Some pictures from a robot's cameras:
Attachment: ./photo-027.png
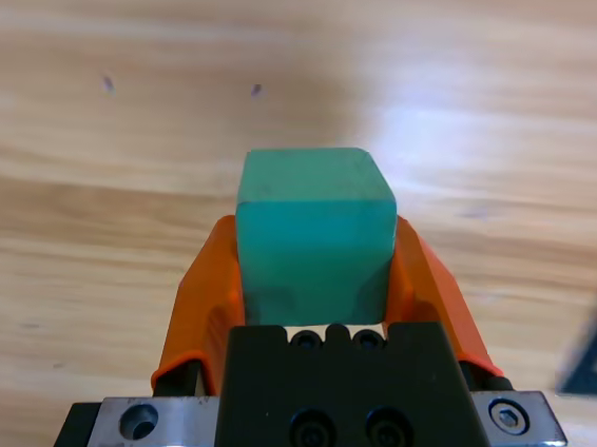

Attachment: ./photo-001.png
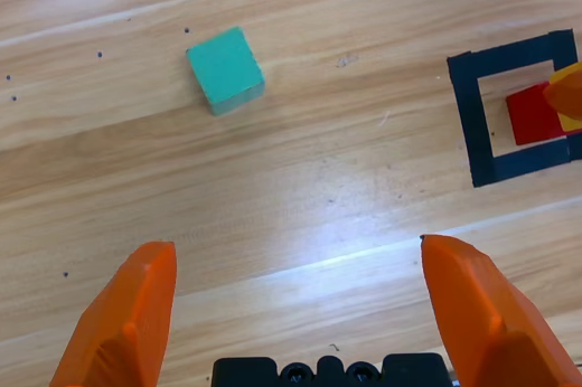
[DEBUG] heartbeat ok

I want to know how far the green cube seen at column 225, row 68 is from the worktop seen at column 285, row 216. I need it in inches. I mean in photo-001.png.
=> 4.6
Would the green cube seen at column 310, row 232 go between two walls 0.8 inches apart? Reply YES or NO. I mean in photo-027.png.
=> NO
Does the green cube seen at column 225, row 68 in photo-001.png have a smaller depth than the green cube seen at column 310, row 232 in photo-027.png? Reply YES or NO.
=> NO
